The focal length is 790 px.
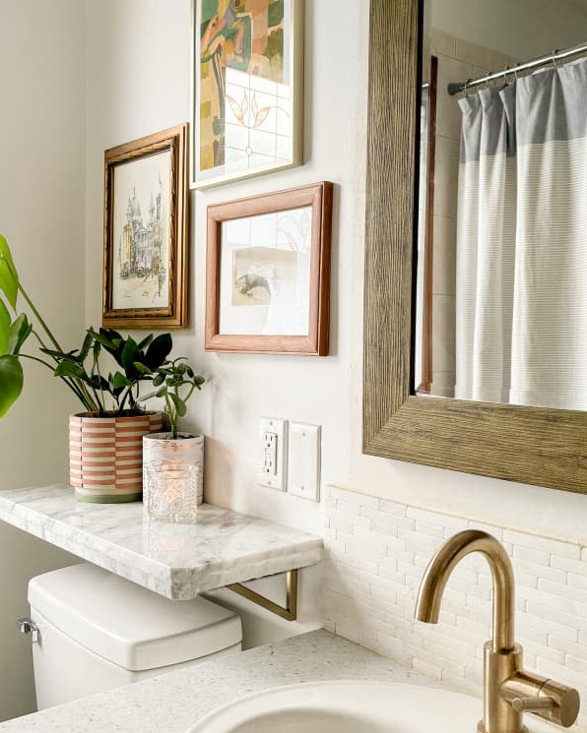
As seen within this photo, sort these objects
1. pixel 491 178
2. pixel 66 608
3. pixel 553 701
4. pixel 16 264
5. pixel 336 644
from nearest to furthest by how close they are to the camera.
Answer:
pixel 553 701
pixel 491 178
pixel 336 644
pixel 66 608
pixel 16 264

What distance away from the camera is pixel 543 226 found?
0.85 metres

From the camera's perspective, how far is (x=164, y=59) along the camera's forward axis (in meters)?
1.55

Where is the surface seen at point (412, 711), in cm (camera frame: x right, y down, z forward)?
(13, 37, 85)

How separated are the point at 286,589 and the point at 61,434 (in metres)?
0.81

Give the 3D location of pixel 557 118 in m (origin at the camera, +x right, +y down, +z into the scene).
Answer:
(0.28, -0.26, 0.83)

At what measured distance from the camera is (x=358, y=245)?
1.10m

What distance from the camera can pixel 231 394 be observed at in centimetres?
137

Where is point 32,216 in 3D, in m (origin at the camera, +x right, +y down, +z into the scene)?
(-0.59, -0.34, 1.76)

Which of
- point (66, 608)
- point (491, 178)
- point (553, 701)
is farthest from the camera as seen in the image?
point (66, 608)

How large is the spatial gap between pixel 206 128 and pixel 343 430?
62 cm

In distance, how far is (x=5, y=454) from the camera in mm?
1732

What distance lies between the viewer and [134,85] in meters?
1.65

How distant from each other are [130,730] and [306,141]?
84cm

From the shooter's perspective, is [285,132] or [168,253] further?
[168,253]

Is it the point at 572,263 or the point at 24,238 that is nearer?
the point at 572,263

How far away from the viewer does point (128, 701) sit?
2.98ft

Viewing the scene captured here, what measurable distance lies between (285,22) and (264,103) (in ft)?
0.41

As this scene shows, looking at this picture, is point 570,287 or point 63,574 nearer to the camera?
point 570,287

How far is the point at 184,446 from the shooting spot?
1.33 meters

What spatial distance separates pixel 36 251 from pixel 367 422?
104 cm

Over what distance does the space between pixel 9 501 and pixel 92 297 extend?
1.84ft

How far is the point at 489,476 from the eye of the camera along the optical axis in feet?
2.97
